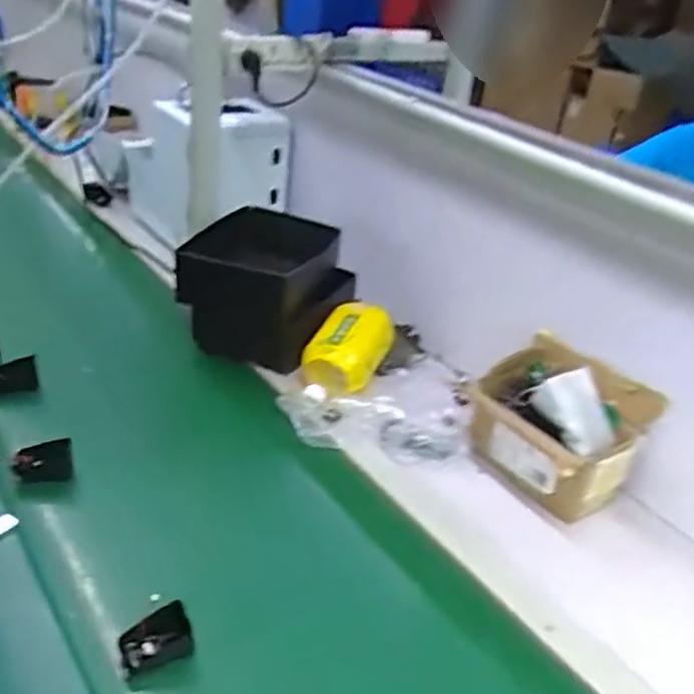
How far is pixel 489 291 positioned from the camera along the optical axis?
132.2cm

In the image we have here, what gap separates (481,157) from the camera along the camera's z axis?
49.75 inches

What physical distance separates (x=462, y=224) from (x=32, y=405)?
77.6cm

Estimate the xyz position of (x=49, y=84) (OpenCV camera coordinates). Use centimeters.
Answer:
(-87.9, -77.5, 217.6)

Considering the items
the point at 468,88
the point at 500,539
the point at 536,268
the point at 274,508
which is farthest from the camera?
the point at 468,88

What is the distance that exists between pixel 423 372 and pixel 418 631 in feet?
1.49

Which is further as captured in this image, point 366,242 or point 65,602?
point 366,242

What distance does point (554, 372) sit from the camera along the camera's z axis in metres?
0.96

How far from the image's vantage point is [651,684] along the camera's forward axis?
0.73 meters

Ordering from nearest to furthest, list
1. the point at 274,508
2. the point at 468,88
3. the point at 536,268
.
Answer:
1. the point at 274,508
2. the point at 536,268
3. the point at 468,88

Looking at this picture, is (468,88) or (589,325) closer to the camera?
(589,325)

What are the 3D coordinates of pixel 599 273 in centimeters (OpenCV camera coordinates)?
(42.3, -12.4, 123.4)

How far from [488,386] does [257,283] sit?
37.3 cm

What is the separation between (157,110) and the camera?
4.790ft

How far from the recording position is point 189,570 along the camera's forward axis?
1.08 m

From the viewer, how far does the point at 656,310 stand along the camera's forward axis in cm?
119.1

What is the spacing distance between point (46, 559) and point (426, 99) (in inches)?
36.47

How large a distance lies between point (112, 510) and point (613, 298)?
884mm

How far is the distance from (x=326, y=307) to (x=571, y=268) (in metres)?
0.43

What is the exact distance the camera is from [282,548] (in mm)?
1028

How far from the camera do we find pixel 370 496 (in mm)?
1000

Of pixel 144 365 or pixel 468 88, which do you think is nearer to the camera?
pixel 144 365

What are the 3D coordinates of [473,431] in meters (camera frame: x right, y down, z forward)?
(0.174, 0.116, 1.011)
